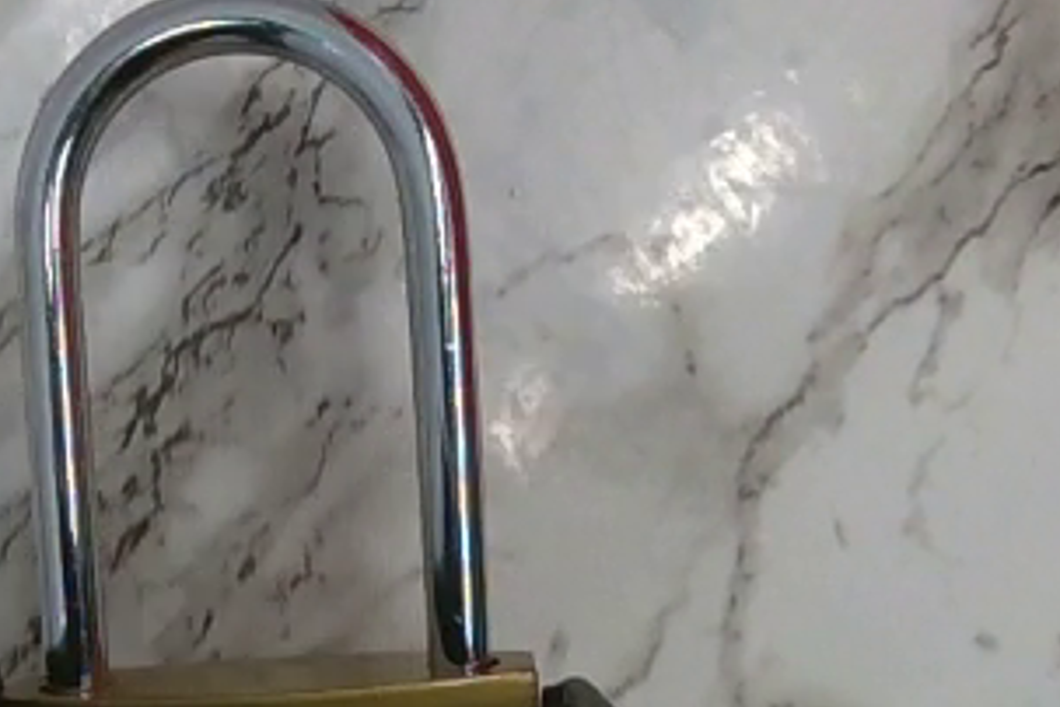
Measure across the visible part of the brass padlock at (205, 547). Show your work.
True size ~ 4.5 cm
Edge pixels: (41, 554), (482, 537)
Apparent size = sqrt((482 - 41)**2 + (554 - 537)**2) = 441 px
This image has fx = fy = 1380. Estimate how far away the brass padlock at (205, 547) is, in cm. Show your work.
Depth = focal length * true size / apparent size = 1380 * 4.5 / 441 = 14.1 cm
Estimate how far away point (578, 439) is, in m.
0.175
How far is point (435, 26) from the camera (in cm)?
16.2
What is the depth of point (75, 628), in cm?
14.1
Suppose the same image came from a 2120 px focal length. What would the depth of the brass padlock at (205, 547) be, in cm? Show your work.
Depth = focal length * true size / apparent size = 2120 * 4.5 / 441 = 21.6 cm
